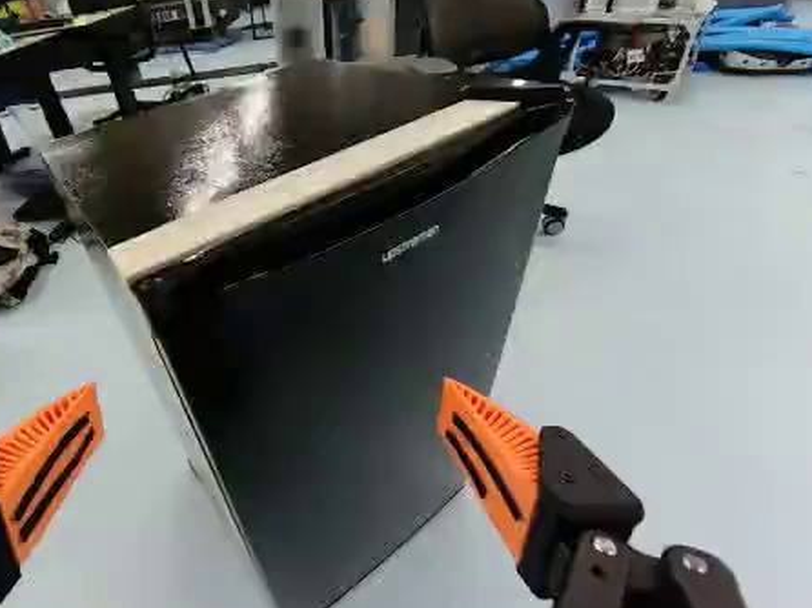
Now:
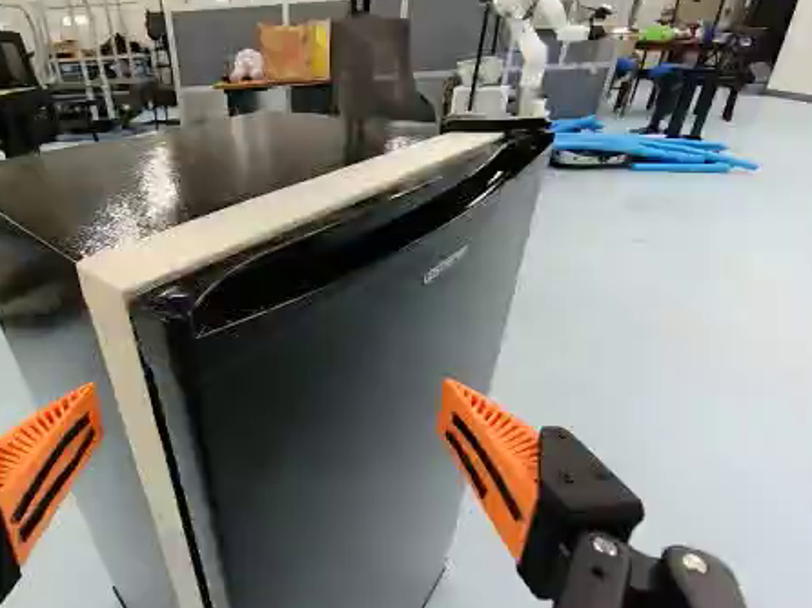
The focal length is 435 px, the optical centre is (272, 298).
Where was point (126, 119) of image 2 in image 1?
[223, 25]
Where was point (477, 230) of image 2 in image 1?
[454, 209]
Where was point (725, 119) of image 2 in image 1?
out of view
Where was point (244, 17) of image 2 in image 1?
out of view
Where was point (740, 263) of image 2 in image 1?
out of view
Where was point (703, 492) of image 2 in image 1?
[766, 459]
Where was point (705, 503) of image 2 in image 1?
[763, 470]
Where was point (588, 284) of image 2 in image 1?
[714, 224]
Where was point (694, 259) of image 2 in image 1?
out of view
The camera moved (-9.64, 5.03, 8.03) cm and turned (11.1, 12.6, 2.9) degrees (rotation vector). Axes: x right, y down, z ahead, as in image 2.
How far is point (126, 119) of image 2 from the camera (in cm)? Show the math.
Match in image 1: (223, 25)
Lens distortion: small
With the camera's turn undone = (223, 25) rotated by (-11.1, -12.6, -2.9) degrees = (120, 126)
Disparity in y = 126 - 119 = 7 px, too small to triangulate
Depth ≈ 568.8 cm
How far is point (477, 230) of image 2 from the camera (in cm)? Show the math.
Match in image 1: (454, 209)
Lens distortion: small
With the camera's turn undone = (454, 209) rotated by (-11.1, -12.6, -2.9) degrees = (345, 292)
Disparity in x = 345 - 477 = -132 px
Pixels from centre = 345 - 272 = 73 px
Depth = (focal length * move right - pixels from centre * move ahead) / disparity = (435 * (-9.64) - 73 * 8.03) / (-132) = (-4193.4 - 586.19) / (-132) = -4779.59 / (-132) = 36.2 cm
